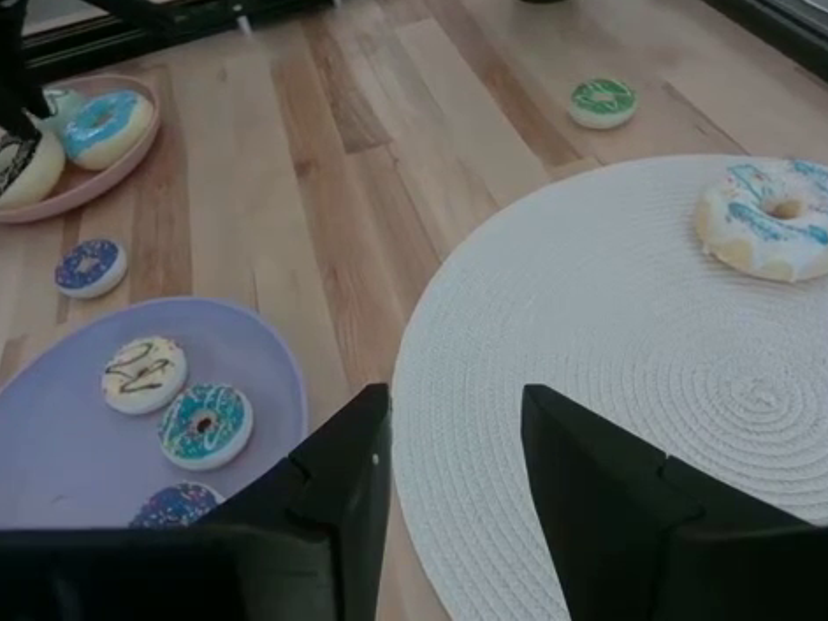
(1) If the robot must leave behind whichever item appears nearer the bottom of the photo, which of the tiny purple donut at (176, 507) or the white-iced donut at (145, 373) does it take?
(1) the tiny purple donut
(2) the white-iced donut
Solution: 2
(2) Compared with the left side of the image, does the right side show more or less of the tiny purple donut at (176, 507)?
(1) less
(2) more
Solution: 1
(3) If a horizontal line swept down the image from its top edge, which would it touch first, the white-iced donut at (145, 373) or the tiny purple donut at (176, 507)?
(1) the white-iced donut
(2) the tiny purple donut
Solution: 1
